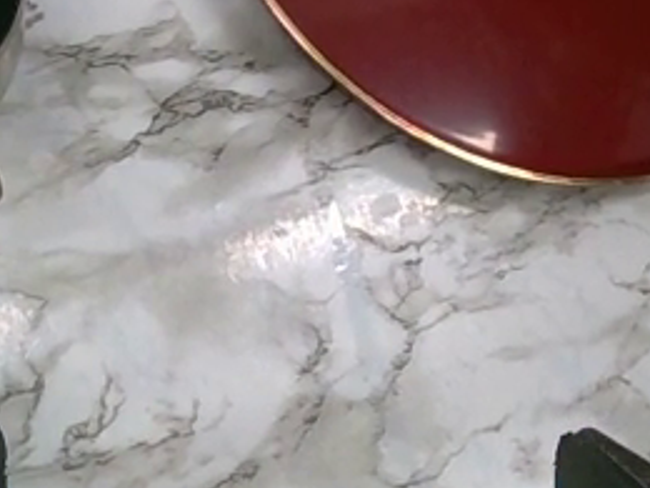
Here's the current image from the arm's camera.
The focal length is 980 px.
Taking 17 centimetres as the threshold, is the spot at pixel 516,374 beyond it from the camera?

yes

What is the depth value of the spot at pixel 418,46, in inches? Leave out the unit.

15.4

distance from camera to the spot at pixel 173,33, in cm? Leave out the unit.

37.1

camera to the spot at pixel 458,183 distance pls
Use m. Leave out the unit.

0.391

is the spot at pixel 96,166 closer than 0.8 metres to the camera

yes

